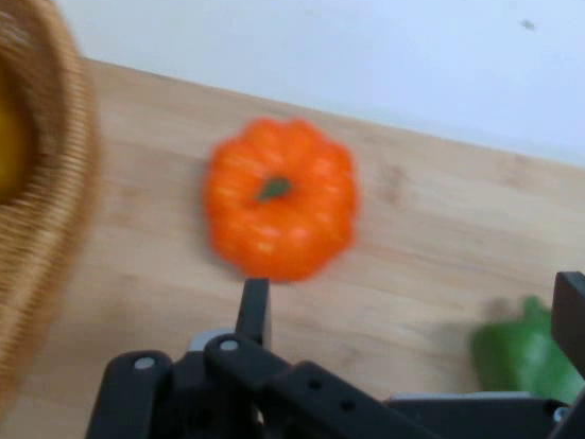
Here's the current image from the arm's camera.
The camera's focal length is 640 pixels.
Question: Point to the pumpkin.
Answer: [280, 199]

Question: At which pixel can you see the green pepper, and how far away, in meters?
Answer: [519, 356], 0.26 m

